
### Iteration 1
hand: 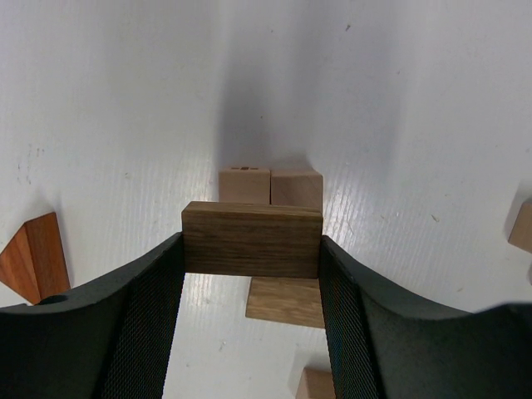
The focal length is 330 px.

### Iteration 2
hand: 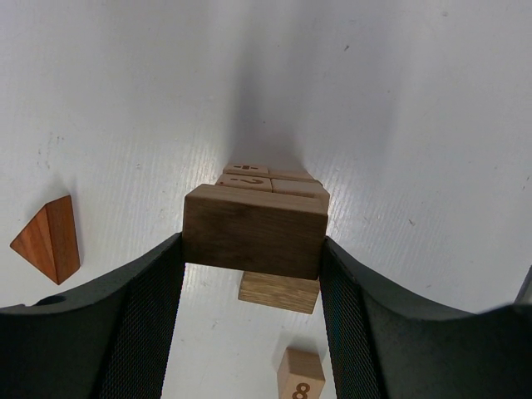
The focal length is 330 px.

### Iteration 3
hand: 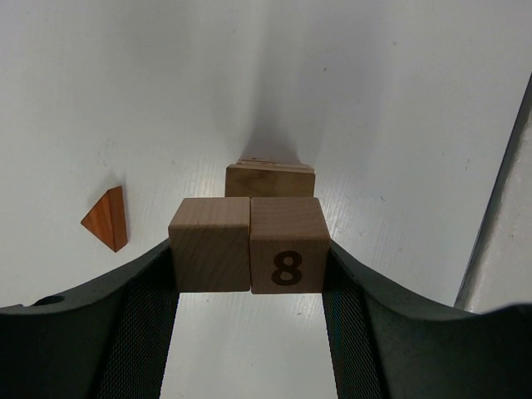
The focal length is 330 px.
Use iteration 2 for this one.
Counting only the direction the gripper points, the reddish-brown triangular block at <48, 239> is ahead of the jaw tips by 36 mm.
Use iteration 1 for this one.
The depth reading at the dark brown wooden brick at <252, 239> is 137 mm.
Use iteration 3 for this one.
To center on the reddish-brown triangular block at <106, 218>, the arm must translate left.
